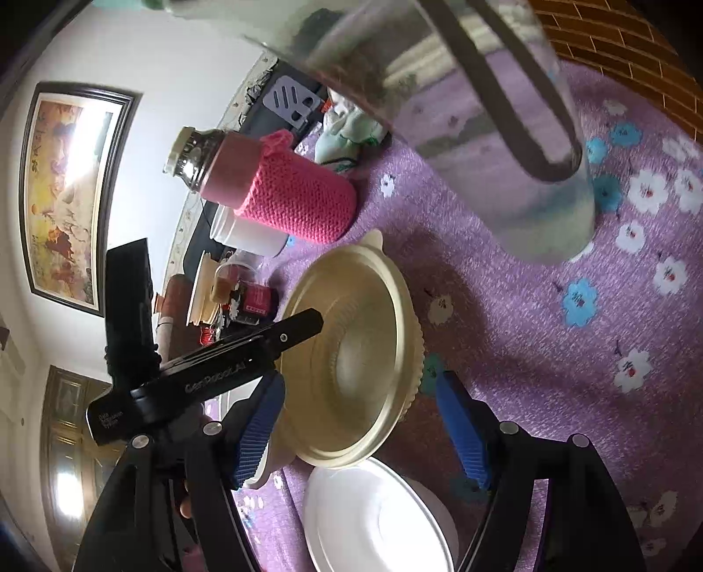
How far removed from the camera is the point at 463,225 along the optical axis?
15.5 cm

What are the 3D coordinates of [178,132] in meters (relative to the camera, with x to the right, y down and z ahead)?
(-0.998, -0.937, 1.028)

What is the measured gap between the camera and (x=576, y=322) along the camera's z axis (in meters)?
0.096

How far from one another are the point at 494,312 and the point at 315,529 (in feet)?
0.610

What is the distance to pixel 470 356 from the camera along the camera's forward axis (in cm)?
13.7

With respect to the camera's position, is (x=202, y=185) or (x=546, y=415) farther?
(x=202, y=185)

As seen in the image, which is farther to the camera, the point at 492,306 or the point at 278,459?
the point at 278,459

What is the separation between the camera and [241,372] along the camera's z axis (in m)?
0.118

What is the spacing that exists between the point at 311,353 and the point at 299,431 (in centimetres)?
6.1

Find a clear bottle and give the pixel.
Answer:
(483,132)

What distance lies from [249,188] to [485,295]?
18.2 cm

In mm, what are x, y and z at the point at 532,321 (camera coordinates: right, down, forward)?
(86, 10, 114)

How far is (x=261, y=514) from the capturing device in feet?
0.907

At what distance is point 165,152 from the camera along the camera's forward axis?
3.532 feet

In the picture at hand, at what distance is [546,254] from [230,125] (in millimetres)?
1587

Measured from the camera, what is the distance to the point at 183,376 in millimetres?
99

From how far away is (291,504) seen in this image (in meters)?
0.226
